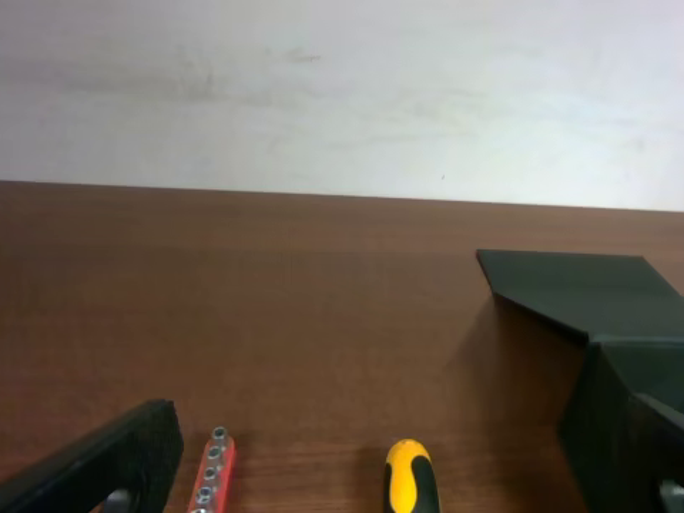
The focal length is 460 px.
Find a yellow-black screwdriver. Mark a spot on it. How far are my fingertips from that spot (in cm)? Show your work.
Where the fingertips would meet: at (398, 421), depth ~ 9.5 cm
Yellow-black screwdriver: at (411, 486), depth ~ 23.5 cm
Forward = object depth - fingertip depth = 23.5 - 9.5 = 14.0 cm
Right of the fingertips ~ 0.5 cm
Down from the fingertips ~ 8.3 cm
Distance = sqrt(forward**2 + right**2 + down**2) = sqrt(14.0**2 + 0.5**2 + 8.3**2) = 16.3 cm
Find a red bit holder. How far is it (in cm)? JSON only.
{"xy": [215, 472], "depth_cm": 24.8}
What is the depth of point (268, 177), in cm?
60.7
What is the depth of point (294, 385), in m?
0.328
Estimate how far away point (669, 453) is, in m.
0.078
